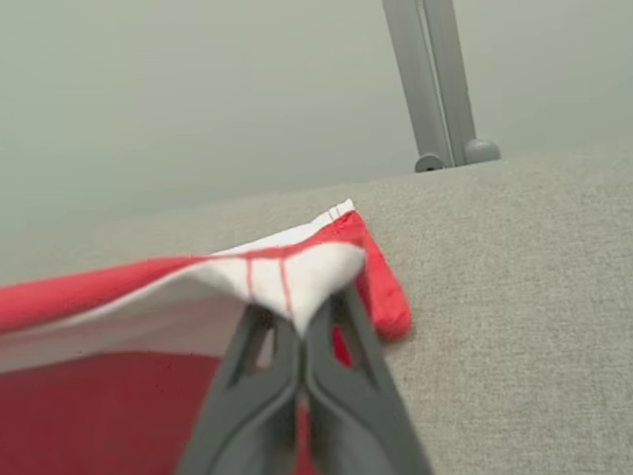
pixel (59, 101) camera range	90.6 centimetres
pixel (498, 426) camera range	27.4 centimetres
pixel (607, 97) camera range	76.9 centimetres
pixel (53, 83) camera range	89.3 centimetres
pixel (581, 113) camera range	78.5 centimetres
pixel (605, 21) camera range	72.8 centimetres
